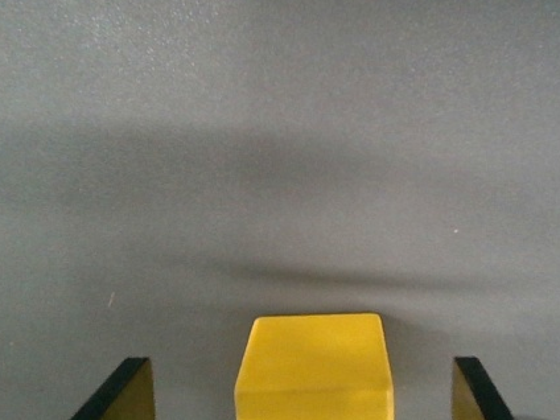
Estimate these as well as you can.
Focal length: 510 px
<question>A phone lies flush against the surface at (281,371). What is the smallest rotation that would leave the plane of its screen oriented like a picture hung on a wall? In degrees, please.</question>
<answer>roughly 0 deg</answer>
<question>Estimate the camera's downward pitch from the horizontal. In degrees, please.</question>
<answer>roughly 76 deg</answer>
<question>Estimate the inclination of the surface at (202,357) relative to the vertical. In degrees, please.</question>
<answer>roughly 90 deg</answer>
